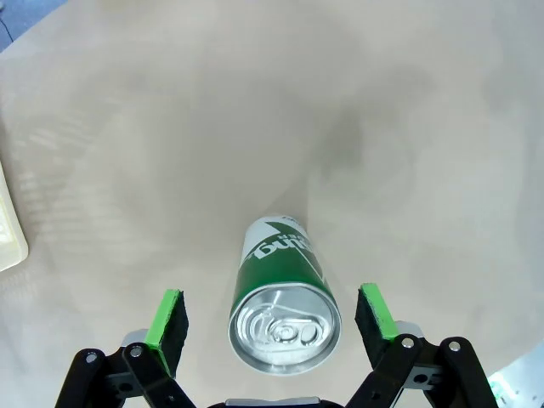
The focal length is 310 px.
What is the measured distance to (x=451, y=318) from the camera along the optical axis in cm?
27.9

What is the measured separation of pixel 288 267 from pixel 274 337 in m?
0.033

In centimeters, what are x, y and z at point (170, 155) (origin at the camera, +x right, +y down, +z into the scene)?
(-8.4, -4.6, 24.9)

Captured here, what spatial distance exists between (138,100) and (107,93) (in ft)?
0.110

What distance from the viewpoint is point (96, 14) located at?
223 mm

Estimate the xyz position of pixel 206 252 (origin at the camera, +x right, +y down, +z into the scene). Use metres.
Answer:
(-0.055, 0.036, 0.263)

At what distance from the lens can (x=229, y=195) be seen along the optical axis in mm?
255

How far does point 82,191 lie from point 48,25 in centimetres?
19.0

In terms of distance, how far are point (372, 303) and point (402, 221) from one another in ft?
0.539

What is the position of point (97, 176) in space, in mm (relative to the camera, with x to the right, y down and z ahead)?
(-158, -31, 250)

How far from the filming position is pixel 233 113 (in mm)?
244

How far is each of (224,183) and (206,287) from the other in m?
0.095

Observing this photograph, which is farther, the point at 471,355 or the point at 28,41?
the point at 28,41

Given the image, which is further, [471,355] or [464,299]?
[464,299]

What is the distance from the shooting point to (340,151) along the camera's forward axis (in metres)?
0.250

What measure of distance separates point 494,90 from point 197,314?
37.3cm

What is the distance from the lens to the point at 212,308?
0.272 meters

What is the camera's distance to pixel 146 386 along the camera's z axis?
0.077 metres

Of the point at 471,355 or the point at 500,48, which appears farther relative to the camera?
the point at 500,48

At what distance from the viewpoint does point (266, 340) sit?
5.20 inches

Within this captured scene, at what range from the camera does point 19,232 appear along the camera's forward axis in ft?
0.823
